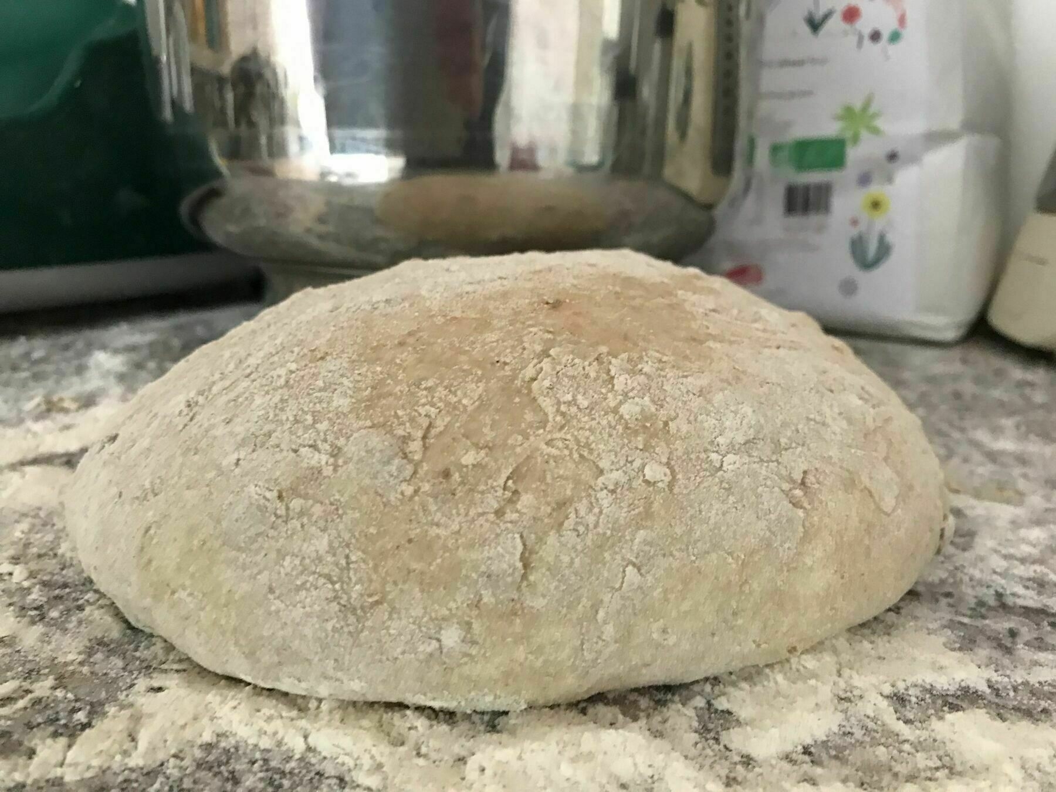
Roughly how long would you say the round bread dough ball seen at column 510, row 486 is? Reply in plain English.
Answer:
The maximum extent of the round bread dough ball seen at column 510, row 486 is roughly 22 centimetres.
